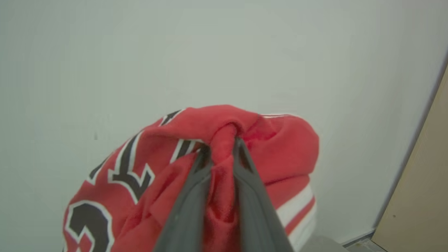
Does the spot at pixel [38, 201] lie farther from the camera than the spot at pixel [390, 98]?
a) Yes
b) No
b
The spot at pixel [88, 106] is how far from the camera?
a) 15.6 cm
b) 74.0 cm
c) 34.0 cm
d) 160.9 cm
c
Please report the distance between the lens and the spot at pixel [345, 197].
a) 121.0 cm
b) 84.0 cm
b
